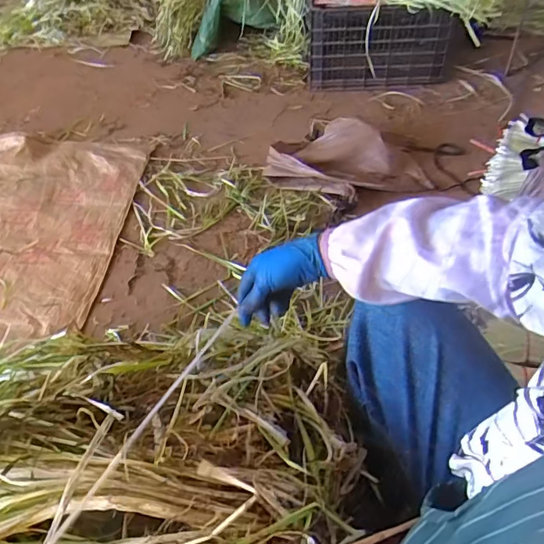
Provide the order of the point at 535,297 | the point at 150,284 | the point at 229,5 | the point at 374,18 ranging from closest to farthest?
1. the point at 535,297
2. the point at 150,284
3. the point at 374,18
4. the point at 229,5

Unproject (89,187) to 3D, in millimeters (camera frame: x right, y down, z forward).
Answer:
(-534, -246, 1327)

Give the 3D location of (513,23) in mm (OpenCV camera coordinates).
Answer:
(917, -941, 1720)

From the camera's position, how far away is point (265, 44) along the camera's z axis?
1.873m

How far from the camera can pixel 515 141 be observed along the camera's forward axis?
3.507ft

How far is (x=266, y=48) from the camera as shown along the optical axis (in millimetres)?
1866

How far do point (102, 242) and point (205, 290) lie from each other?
332 mm

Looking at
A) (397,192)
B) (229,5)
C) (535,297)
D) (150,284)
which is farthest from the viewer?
(229,5)

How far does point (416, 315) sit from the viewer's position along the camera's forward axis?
1.658 ft

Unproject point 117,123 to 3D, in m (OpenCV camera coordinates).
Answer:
(-0.534, -0.515, 1.568)

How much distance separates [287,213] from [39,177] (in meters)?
0.761

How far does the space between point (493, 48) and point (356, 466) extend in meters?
1.732

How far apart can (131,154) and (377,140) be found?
75.3 centimetres

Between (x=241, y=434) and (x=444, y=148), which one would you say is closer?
(x=241, y=434)

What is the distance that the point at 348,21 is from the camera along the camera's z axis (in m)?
1.553

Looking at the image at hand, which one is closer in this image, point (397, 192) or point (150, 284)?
point (150, 284)

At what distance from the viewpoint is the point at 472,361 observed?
1.574 ft

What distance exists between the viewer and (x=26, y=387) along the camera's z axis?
549 mm

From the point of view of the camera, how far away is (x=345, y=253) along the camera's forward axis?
0.479 metres

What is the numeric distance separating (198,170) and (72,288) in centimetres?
51.6

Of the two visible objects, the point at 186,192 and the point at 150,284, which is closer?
the point at 150,284

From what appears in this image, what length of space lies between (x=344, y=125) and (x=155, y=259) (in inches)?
27.11

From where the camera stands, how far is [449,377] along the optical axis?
48.1 cm
